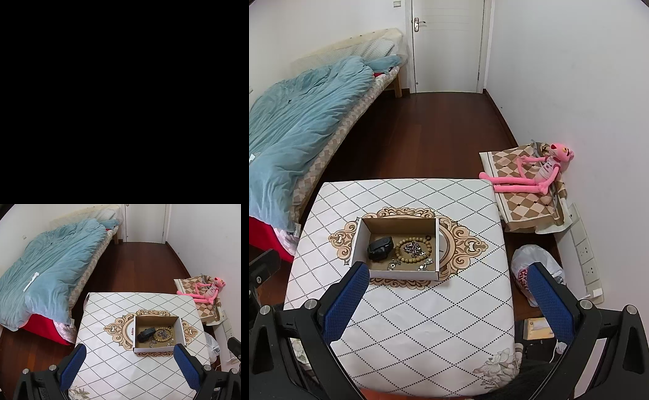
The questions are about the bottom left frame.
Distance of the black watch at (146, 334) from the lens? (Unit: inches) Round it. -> 15
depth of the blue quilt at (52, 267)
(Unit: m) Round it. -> 0.54
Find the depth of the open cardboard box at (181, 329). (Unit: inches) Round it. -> 14
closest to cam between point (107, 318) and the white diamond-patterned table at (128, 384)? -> white diamond-patterned table at (128, 384)
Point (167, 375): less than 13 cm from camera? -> No
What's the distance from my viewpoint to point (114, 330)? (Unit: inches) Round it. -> 18
